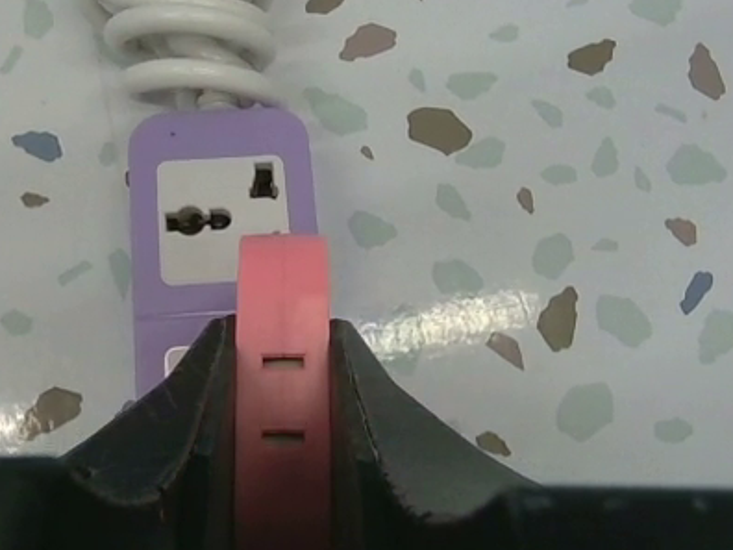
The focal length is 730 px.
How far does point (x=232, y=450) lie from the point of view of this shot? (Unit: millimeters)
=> Roughly 123 millimeters from the viewpoint.
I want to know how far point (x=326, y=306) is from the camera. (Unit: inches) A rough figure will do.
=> Close to 5 inches.
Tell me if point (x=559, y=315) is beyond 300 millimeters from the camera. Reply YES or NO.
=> NO
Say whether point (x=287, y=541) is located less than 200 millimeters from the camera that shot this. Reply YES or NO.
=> YES
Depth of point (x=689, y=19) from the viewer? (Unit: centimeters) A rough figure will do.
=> Estimated at 26 centimeters.
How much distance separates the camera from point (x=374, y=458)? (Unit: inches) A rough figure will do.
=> That's 3 inches.
